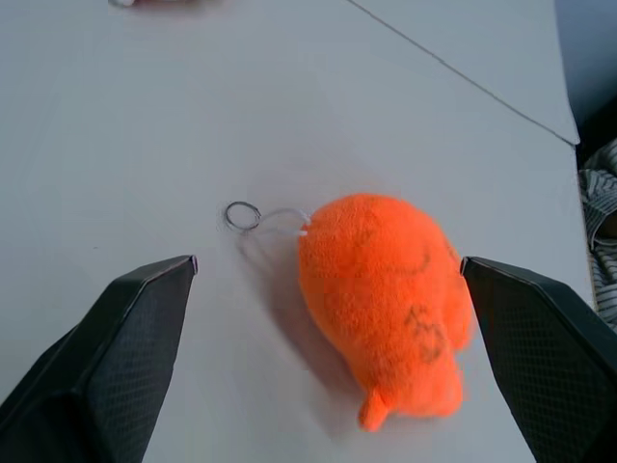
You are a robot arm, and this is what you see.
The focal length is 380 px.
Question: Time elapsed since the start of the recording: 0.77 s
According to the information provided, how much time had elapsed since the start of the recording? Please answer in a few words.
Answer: 0.77 s

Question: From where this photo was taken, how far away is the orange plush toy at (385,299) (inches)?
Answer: 5 inches

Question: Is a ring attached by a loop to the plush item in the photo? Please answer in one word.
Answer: Yes

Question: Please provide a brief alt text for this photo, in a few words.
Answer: Orange plush keychain between dark gripper fingers

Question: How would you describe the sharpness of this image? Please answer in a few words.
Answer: Slightly soft and blurry

